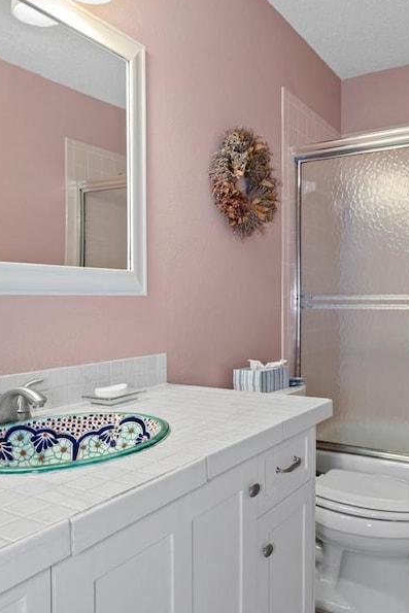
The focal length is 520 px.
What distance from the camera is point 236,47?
211cm

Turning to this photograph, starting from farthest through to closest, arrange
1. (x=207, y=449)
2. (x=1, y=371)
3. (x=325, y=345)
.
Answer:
(x=325, y=345) → (x=1, y=371) → (x=207, y=449)

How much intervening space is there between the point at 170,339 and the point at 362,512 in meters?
0.86

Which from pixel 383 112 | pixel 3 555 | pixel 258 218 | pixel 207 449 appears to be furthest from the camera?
pixel 383 112

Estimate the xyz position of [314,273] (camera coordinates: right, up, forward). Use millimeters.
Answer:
(571, 172, 2628)

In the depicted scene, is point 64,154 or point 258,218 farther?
point 258,218

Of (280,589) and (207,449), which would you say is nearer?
(207,449)

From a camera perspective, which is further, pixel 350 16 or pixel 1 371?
pixel 350 16

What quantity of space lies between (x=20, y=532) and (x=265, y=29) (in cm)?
233

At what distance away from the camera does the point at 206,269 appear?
6.40 feet

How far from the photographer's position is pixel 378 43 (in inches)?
108

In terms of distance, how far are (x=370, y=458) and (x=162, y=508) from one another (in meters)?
1.79

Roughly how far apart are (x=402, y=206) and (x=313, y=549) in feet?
5.24

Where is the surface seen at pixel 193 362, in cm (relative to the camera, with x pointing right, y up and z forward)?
(-4, -20, 188)

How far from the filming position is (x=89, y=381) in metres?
1.44

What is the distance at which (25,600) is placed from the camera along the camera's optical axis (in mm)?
649

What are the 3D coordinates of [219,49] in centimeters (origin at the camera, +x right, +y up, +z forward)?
(6, 101, 201)

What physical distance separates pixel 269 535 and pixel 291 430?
248 millimetres

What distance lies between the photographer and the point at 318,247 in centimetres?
262

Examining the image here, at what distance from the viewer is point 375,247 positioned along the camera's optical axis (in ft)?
8.05

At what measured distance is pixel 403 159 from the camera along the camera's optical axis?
236cm

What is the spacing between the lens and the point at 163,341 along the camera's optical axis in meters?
1.74

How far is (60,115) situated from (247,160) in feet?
2.75
